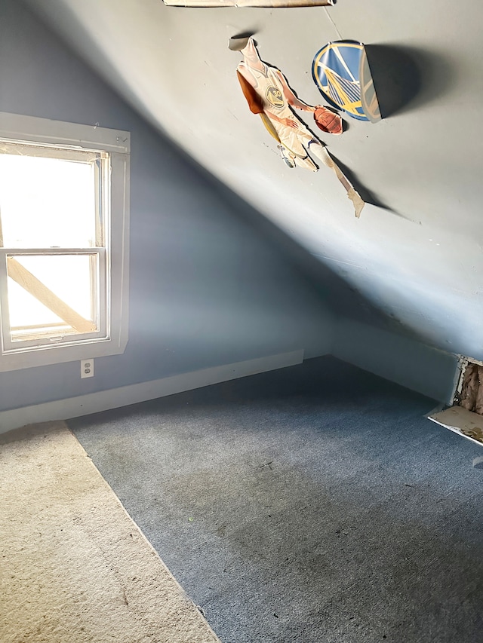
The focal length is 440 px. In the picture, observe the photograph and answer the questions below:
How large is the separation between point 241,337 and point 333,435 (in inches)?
44.9

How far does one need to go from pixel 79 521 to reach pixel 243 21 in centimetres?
197

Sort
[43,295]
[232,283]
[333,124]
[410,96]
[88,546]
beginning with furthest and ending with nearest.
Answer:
1. [232,283]
2. [43,295]
3. [88,546]
4. [333,124]
5. [410,96]

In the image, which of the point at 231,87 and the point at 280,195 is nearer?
the point at 231,87

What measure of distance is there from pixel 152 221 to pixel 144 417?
1252 millimetres

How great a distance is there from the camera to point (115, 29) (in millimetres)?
1766

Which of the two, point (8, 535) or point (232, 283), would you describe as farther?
point (232, 283)

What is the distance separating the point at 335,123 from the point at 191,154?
1.38 meters

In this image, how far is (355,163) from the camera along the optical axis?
5.20 ft

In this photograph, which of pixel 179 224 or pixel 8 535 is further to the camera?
pixel 179 224

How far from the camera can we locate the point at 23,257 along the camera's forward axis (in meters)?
2.54

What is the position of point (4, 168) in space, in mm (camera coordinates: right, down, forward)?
(-1246, -805, 2332)

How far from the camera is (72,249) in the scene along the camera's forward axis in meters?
2.59

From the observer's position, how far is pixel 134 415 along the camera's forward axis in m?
2.86

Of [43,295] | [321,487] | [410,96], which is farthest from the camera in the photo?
[43,295]

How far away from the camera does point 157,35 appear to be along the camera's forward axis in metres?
1.62

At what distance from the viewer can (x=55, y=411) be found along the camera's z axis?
2.72 m

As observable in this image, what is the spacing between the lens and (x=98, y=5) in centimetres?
168

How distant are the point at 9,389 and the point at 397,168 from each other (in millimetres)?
2305

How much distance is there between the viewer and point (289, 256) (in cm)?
352

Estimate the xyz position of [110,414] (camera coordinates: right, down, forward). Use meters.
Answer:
(-0.84, 0.60, 2.86)

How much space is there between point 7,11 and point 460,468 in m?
3.34

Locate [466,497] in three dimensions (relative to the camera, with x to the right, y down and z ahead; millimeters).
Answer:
(1147, 903, 2270)
